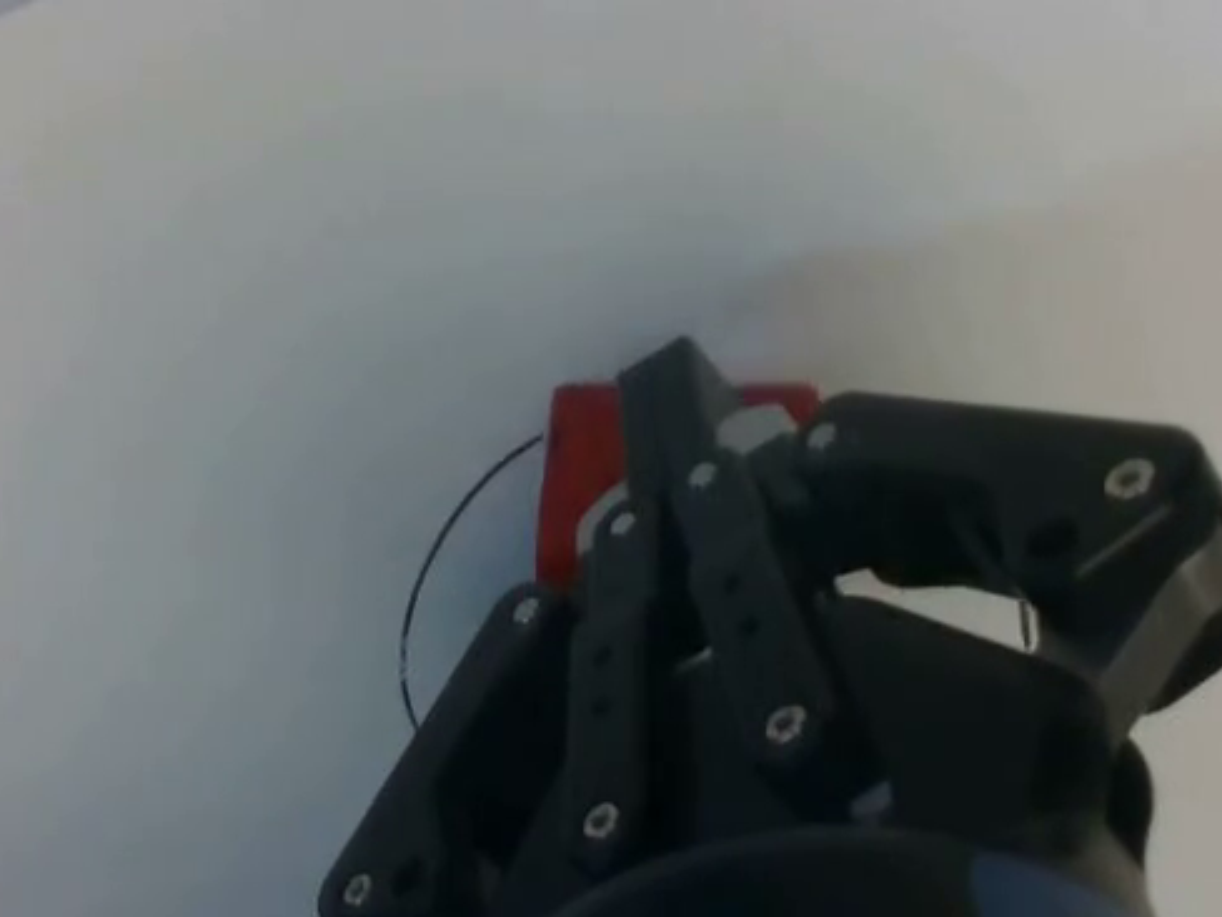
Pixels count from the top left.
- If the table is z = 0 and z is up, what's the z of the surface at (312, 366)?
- About 0.000m.
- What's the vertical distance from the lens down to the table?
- About 0.244m.
